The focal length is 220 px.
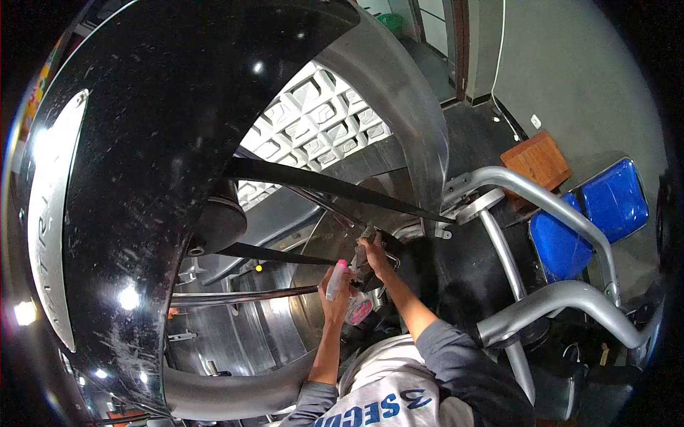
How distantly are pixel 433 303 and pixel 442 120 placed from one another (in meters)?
1.217

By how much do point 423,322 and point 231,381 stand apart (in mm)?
382

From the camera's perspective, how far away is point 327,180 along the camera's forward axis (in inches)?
9.13

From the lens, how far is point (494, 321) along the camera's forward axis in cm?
27.5

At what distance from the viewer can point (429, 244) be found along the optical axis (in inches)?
50.07

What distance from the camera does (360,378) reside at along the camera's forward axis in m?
0.412

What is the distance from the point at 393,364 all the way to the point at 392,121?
18.47 inches

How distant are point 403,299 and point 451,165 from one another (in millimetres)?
1244

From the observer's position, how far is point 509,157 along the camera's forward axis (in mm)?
850

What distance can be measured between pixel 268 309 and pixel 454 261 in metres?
1.427

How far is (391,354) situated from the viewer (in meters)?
0.429

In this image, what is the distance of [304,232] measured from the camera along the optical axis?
1.456 m

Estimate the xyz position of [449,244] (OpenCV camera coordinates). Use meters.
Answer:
(0.670, 0.125, 1.216)

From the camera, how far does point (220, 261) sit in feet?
3.846

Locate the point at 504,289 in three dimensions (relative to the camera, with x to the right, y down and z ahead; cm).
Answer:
(99.1, 39.0, 99.7)

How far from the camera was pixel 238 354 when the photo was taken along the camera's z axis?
1670mm

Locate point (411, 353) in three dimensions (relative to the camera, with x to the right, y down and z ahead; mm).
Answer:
(159, 289, 410)
